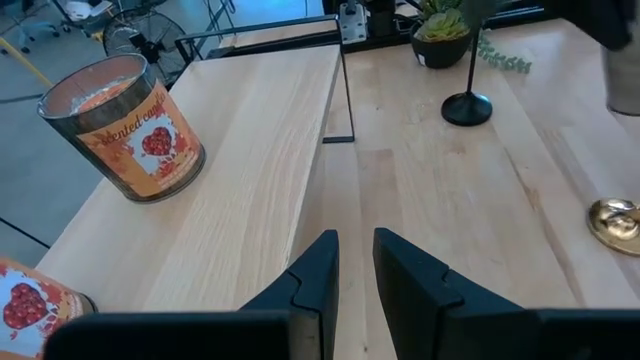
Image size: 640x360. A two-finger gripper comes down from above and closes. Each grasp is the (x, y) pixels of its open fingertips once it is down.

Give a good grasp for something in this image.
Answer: [[462, 49], [480, 68]]

